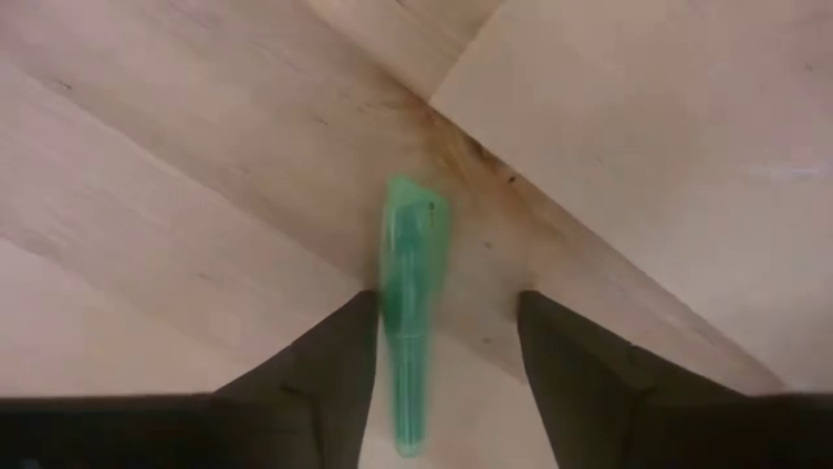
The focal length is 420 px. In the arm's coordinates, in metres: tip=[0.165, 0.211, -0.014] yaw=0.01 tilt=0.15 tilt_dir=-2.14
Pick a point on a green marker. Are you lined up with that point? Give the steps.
Green marker: pixel (410, 313)
Going straight down, the gripper lands at: (452, 308)
Error right in the picture ~ -0.011 m
Error up in the picture ~ 0.000 m
Picture right, in the arm's axes = (cos(yaw), sin(yaw)) = (cos(0.01), sin(0.01)) = (1.000, 0.010)
Picture up, in the arm's axes = (-sin(yaw), cos(yaw)) = (-0.010, 1.000)
Move = error right * picture right + error up * picture up = -0.011 * (1.000, 0.010) + 0.000 * (-0.010, 1.000) = (-0.011, 0.000) m
New position = tip + move = (0.165, 0.211) + (-0.011, 0.000) = (0.154, 0.211) m
Distance to move = sqrt((-0.011)**2 + 0.000**2) = 0.011 m
Lined up (within 0.02 m)? 0.011 < 0.02, so yes
